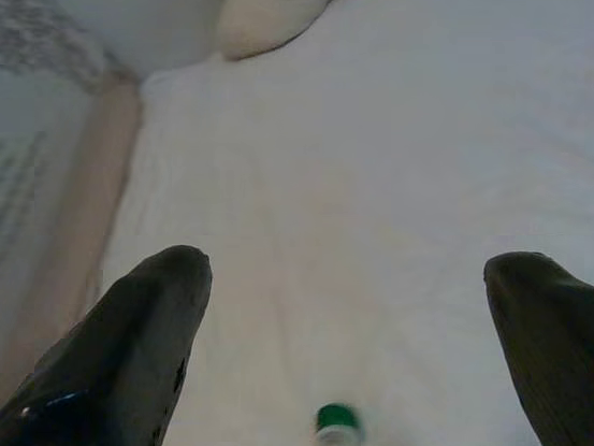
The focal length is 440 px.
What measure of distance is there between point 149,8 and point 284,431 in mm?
892

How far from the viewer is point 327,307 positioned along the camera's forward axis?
1.288ft

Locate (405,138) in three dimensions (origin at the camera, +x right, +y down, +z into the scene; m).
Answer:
(0.124, -0.097, 0.494)

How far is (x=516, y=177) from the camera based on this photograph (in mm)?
388

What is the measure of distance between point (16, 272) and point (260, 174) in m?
0.32

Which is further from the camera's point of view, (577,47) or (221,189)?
(221,189)

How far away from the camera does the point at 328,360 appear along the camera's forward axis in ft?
1.17

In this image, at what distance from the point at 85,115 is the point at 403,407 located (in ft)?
2.54

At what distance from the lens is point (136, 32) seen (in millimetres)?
947

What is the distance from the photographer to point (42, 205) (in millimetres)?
622

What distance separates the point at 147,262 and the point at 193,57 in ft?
3.23

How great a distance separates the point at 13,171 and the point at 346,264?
482 millimetres

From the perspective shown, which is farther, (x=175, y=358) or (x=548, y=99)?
(x=548, y=99)

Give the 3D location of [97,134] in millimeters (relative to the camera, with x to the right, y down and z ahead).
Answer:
(-367, -162, 815)

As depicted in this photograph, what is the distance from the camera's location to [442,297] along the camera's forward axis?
34.7 cm

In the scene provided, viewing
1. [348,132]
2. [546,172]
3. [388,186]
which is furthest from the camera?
[348,132]

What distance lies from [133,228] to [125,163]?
0.661 feet

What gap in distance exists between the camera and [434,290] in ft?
1.16

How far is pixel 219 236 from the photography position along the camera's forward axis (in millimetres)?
532

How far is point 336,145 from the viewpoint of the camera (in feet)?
1.78

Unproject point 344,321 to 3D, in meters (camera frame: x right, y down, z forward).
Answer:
(0.041, 0.085, 0.375)

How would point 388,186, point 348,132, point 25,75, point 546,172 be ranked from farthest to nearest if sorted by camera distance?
point 25,75 > point 348,132 > point 388,186 > point 546,172

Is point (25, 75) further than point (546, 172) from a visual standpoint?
Yes
